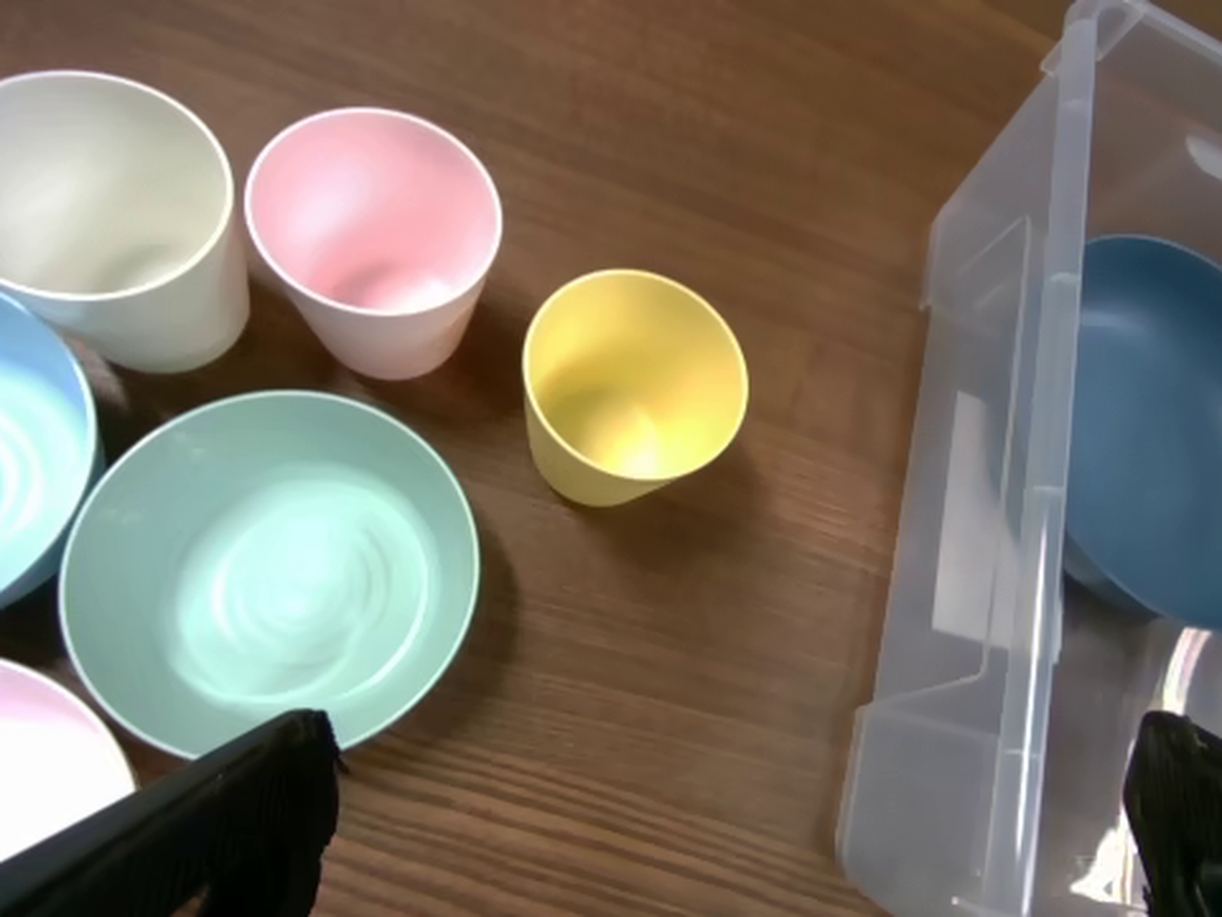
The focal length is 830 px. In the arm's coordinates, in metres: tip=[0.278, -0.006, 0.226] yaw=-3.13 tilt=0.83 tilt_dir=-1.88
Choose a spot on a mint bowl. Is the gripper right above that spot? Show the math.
Mint bowl: pixel (266, 574)
Going straight down, the gripper lands at: (530, 736)
Offset right in the image ~ -0.098 m
Offset up in the image ~ 0.055 m
Image right, in the arm's axes = (cos(yaw), sin(yaw)) = (cos(-3.13), sin(-3.13)) = (-1.000, -0.012)
Image up, in the arm's axes = (-sin(yaw), cos(yaw)) = (0.012, -1.000)
Move = offset right * image right + offset up * image up = -0.098 * (-1.000, -0.012) + 0.055 * (0.012, -1.000) = (0.099, -0.054) m
Goal = tip + move = (0.278, -0.006) + (0.099, -0.054) = (0.377, -0.060) m
Length of the move = sqrt(0.099**2 + (-0.054)**2) = 0.113 m
Lined up (within 0.02 m)? 0.113 >= 0.02, so no
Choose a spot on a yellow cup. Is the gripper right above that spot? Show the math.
Yellow cup: pixel (635, 383)
Going straight down, the gripper lands at: (530, 736)
Offset right in the image ~ 0.030 m
Offset up in the image ~ 0.142 m
Image right, in the arm's axes = (cos(yaw), sin(yaw)) = (cos(-3.13), sin(-3.13)) = (-1.000, -0.012)
Image up, in the arm's axes = (-sin(yaw), cos(yaw)) = (0.012, -1.000)
Move = offset right * image right + offset up * image up = 0.030 * (-1.000, -0.012) + 0.142 * (0.012, -1.000) = (-0.028, -0.142) m
Goal = tip + move = (0.278, -0.006) + (-0.028, -0.142) = (0.250, -0.148) m
Length of the move = sqrt((-0.028)**2 + (-0.142)**2) = 0.145 m
Lined up (within 0.02 m)? 0.145 >= 0.02, so no
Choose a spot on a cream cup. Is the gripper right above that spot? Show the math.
Cream cup: pixel (87, 207)
Going straight down, the gripper lands at: (530, 736)
Offset right in the image ~ -0.168 m
Offset up in the image ~ 0.172 m
Image right, in the arm's axes = (cos(yaw), sin(yaw)) = (cos(-3.13), sin(-3.13)) = (-1.000, -0.012)
Image up, in the arm's axes = (-sin(yaw), cos(yaw)) = (0.012, -1.000)
Move = offset right * image right + offset up * image up = -0.168 * (-1.000, -0.012) + 0.172 * (0.012, -1.000) = (0.170, -0.170) m
Goal = tip + move = (0.278, -0.006) + (0.170, -0.170) = (0.448, -0.176) m
Length of the move = sqrt(0.170**2 + (-0.170)**2) = 0.240 m
Lined up (within 0.02 m)? 0.240 >= 0.02, so no
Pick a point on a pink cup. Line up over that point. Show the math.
Pink cup: pixel (378, 235)
Going straight down, the gripper lands at: (530, 736)
Offset right in the image ~ -0.077 m
Offset up in the image ~ 0.188 m
Image right, in the arm's axes = (cos(yaw), sin(yaw)) = (cos(-3.13), sin(-3.13)) = (-1.000, -0.012)
Image up, in the arm's axes = (-sin(yaw), cos(yaw)) = (0.012, -1.000)
Move = offset right * image right + offset up * image up = -0.077 * (-1.000, -0.012) + 0.188 * (0.012, -1.000) = (0.079, -0.187) m
Goal = tip + move = (0.278, -0.006) + (0.079, -0.187) = (0.357, -0.193) m
Length of the move = sqrt(0.079**2 + (-0.187)**2) = 0.203 m
Lined up to begin with (within 0.02 m)? 0.203 >= 0.02, so no
